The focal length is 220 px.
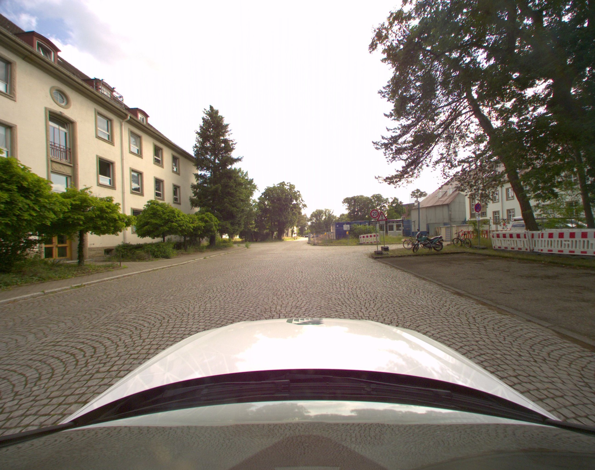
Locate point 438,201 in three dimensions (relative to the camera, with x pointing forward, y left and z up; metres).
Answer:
(60.02, -36.81, 8.63)

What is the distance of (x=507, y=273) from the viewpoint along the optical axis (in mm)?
7377

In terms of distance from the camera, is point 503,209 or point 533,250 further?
point 503,209

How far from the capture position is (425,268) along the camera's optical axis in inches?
361

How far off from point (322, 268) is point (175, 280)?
5696 millimetres

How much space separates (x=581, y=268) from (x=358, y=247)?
1481cm

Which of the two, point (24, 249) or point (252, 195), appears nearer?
point (24, 249)

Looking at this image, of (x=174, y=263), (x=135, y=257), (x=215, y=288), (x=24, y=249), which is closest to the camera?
(x=215, y=288)

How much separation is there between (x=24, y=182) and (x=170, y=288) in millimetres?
5714

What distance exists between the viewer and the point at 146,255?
631 inches

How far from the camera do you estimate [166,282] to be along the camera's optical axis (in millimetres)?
7701

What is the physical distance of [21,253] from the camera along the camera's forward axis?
9.66m

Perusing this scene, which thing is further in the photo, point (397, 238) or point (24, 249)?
point (397, 238)

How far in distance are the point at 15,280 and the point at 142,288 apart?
197 inches

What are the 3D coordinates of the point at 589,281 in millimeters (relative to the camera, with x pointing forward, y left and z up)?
(5866, -7591, -1231)

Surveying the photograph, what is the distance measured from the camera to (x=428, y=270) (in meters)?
8.61

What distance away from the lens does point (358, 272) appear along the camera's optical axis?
28.7ft

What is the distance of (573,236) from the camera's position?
9.14m

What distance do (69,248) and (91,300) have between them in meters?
13.7

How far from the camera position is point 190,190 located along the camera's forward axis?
95.4ft

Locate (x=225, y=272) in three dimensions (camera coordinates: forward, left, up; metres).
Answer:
(9.27, 3.15, -1.60)

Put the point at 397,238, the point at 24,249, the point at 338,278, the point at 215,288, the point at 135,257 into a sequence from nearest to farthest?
the point at 215,288 < the point at 338,278 < the point at 24,249 < the point at 135,257 < the point at 397,238

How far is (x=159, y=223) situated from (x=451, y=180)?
24590 millimetres
